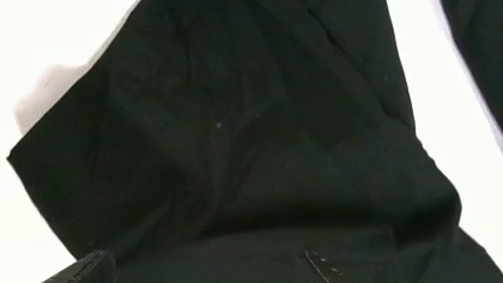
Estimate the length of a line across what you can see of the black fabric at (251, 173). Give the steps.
True span ~ 18.1 cm
Edge pixels: (70, 249), (410, 107)
Span in the image = sqrt((410 - 70)**2 + (249 - 107)**2) = 368 px
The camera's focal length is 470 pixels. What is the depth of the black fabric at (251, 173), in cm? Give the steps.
Depth = focal length * true span / span in the image = 470 * 18.1 / 368 = 23.1 cm
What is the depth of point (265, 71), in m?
0.213
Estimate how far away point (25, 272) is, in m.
0.236
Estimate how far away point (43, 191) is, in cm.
21.8
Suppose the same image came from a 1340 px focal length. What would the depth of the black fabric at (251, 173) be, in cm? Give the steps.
Depth = focal length * true span / span in the image = 1340 * 18.1 / 368 = 65.9 cm
